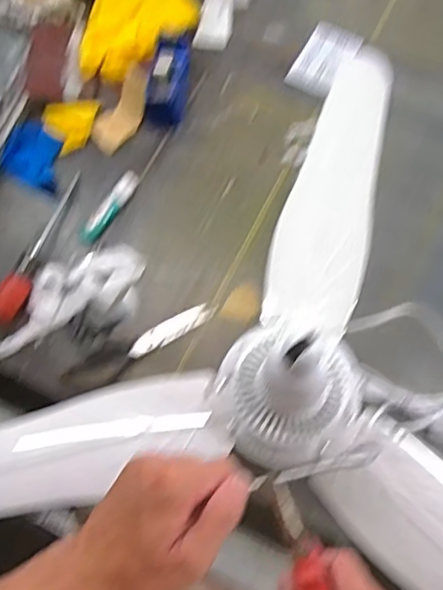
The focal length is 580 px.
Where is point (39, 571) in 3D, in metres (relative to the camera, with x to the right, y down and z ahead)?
(-0.116, 0.177, 0.368)

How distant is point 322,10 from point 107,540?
2.732ft

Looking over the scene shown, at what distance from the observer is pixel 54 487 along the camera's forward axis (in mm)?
638

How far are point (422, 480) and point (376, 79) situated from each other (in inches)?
21.35

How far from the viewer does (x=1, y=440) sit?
657 millimetres

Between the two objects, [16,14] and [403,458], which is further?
[16,14]

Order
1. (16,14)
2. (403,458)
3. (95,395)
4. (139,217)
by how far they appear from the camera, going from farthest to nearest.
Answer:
(16,14), (139,217), (95,395), (403,458)

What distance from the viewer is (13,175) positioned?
80.8 centimetres

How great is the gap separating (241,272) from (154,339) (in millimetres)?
144

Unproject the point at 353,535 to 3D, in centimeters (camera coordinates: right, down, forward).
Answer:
(14.7, 26.7, 63.1)

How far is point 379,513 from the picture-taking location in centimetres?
62.5

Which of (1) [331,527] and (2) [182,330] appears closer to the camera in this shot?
(1) [331,527]

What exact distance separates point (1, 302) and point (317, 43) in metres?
0.586

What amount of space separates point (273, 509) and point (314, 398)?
22.2 cm

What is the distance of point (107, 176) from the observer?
0.818 meters

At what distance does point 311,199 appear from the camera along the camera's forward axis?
764 mm

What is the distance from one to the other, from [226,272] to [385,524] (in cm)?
36.0

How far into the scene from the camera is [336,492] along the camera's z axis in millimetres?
637

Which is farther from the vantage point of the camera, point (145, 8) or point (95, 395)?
point (145, 8)

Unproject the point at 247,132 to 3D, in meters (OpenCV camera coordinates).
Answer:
(0.037, -0.233, 0.838)

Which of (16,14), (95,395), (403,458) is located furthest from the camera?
(16,14)

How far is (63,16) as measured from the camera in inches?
34.45

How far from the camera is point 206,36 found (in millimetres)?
899
